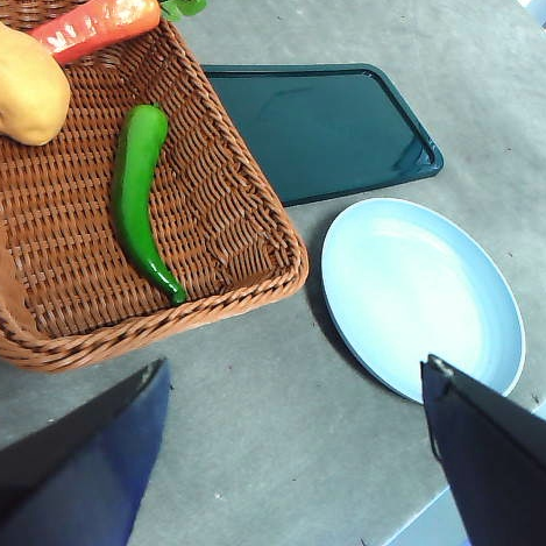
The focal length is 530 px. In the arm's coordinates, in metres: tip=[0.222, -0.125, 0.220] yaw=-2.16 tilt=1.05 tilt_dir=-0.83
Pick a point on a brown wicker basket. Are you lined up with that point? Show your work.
Brown wicker basket: at (255, 179)
Where the gripper would land, going straight down: (152, 532)
Gap right in the image ~ 0.026 m
Gap up in the image ~ 0.215 m
Image right, in the arm's axes = (cos(yaw), sin(yaw)) = (cos(-2.16), sin(-2.16)) = (-0.556, -0.831)
Image up, in the arm's axes = (-sin(yaw), cos(yaw)) = (0.831, -0.556)
Move = gap right * image right + gap up * image up = 0.026 * (-0.556, -0.831) + 0.215 * (0.831, -0.556) = (0.164, -0.141) m
New position = tip + move = (0.222, -0.125) + (0.164, -0.141) = (0.386, -0.266) m
Distance to move = sqrt(0.164**2 + (-0.141)**2) = 0.216 m
Lined up (within 0.02 m)? 0.216 >= 0.02, so no
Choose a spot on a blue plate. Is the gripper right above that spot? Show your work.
Blue plate: at (423, 292)
Where the gripper would land, going straight down: (152, 532)
Gap right in the image ~ 0.204 m
Gap up in the image ~ 0.204 m
Image right, in the arm's axes = (cos(yaw), sin(yaw)) = (cos(-2.16), sin(-2.16)) = (-0.556, -0.831)
Image up, in the arm's axes = (-sin(yaw), cos(yaw)) = (0.831, -0.556)
Move = gap right * image right + gap up * image up = 0.204 * (-0.556, -0.831) + 0.204 * (0.831, -0.556) = (0.056, -0.283) m
New position = tip + move = (0.222, -0.125) + (0.056, -0.283) = (0.278, -0.408) m
Distance to move = sqrt(0.056**2 + (-0.283)**2) = 0.288 m
Lined up (within 0.02 m)? 0.288 >= 0.02, so no
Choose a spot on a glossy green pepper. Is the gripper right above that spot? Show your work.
Glossy green pepper: at (135, 196)
Where the gripper would land, going straight down: (152, 532)
Gap right in the image ~ -0.049 m
Gap up in the image ~ 0.194 m
Image right, in the arm's axes = (cos(yaw), sin(yaw)) = (cos(-2.16), sin(-2.16)) = (-0.556, -0.831)
Image up, in the arm's axes = (-sin(yaw), cos(yaw)) = (0.831, -0.556)
Move = gap right * image right + gap up * image up = -0.049 * (-0.556, -0.831) + 0.194 * (0.831, -0.556) = (0.188, -0.067) m
New position = tip + move = (0.222, -0.125) + (0.188, -0.067) = (0.410, -0.192) m
Distance to move = sqrt(0.188**2 + (-0.067)**2) = 0.200 m
Lined up (within 0.02 m)? 0.200 >= 0.02, so no
